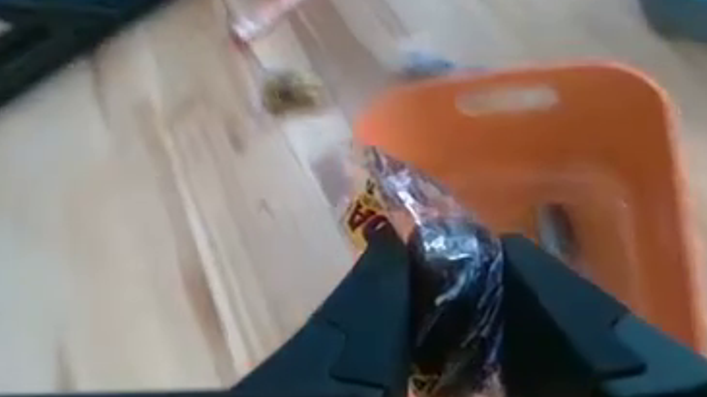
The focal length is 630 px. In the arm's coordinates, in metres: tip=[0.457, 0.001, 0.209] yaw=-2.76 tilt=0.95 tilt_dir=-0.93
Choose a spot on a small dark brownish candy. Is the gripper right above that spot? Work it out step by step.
Small dark brownish candy: at (436, 266)
Spot straight below the gripper: (457, 261)
Gap right in the picture ≈ 0.001 m
Gap up in the picture ≈ -0.007 m
Picture right, in the arm's axes = (cos(yaw), sin(yaw)) = (cos(-2.76), sin(-2.76)) = (-0.928, -0.372)
Picture up, in the arm's axes = (-sin(yaw), cos(yaw)) = (0.372, -0.928)
Move = gap right × picture right + gap up × picture up = 0.001 × (-0.928, -0.372) + (-0.007) × (0.372, -0.928) = (-0.004, 0.006) m
Target = tip + move = (0.457, 0.001) + (-0.004, 0.006) = (0.453, 0.007) m
Length of the move = √((-0.004)² + 0.006²) = 0.007 m
Lined up (within 0.02 m)? 0.007 < 0.02, so yes
